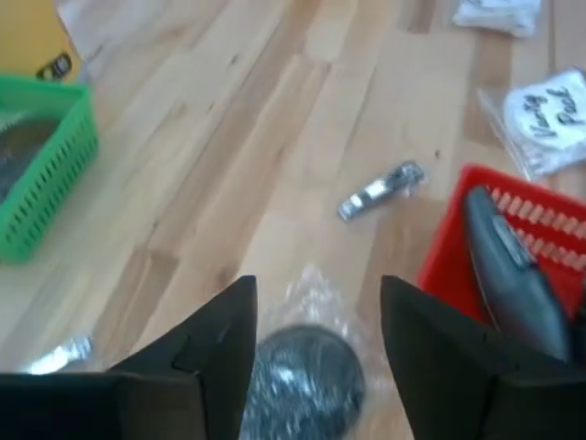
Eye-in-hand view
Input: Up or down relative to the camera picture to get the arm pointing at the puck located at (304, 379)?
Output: down
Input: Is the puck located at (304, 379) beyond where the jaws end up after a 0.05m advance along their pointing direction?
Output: yes
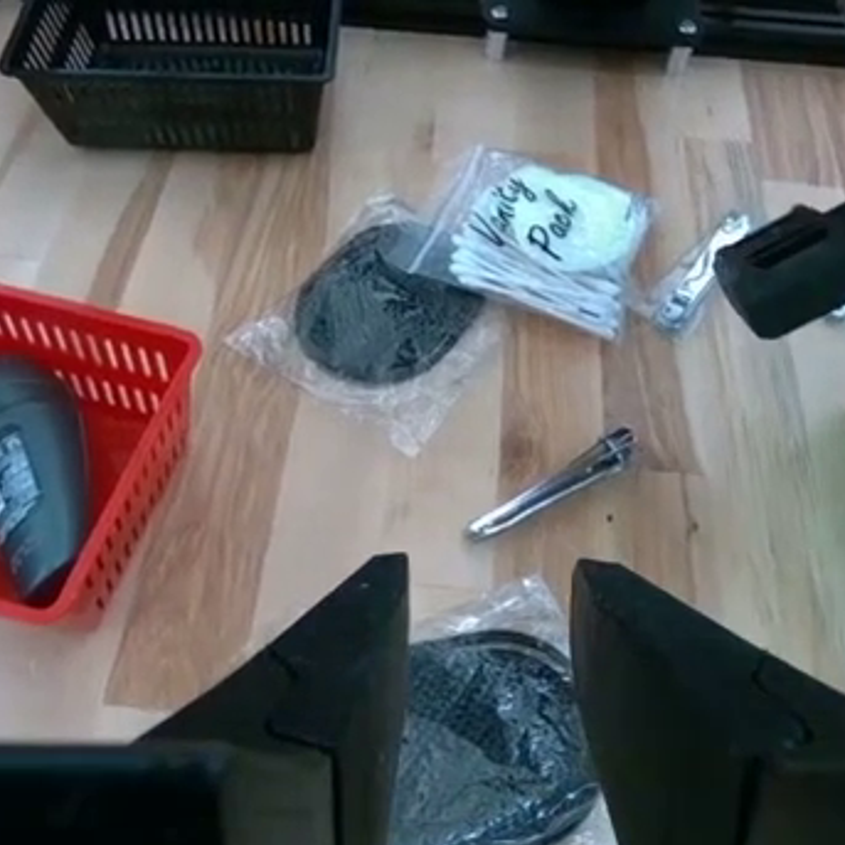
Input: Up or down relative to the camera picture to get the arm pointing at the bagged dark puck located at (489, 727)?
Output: down
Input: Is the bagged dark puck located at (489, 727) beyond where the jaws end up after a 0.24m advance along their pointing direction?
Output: no
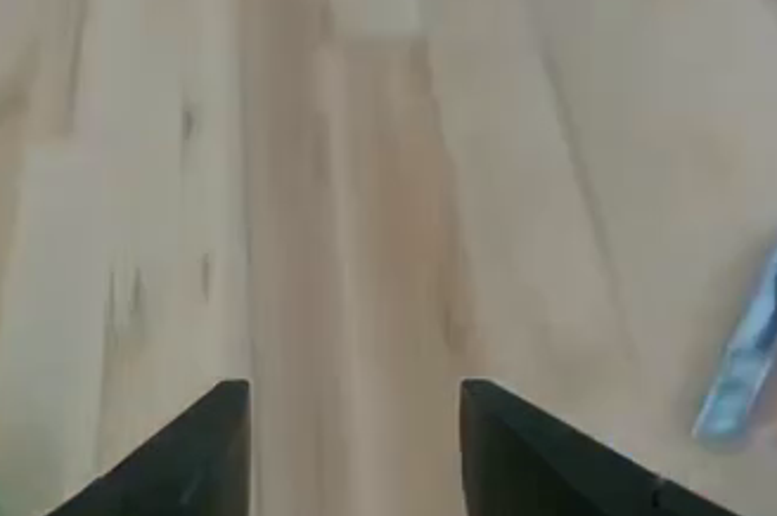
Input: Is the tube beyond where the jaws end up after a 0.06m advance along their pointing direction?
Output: yes
